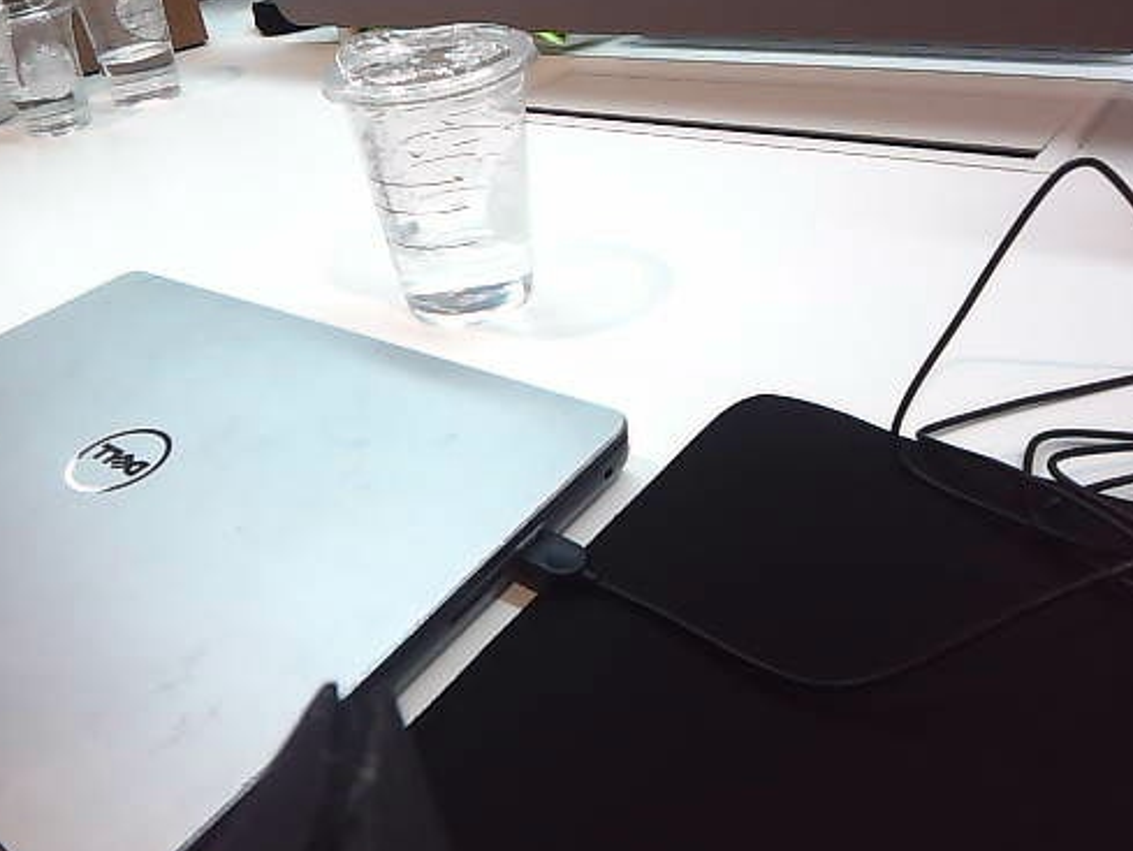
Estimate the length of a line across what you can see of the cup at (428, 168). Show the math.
Real span ≈ 13.6 cm
Opposite edges: (427, 320), (430, 28)
Apparent span = √((430 − 427)² + (320 − 28)²) = 292 px
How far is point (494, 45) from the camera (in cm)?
45.8
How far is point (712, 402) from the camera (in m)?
0.408
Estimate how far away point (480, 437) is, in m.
0.376
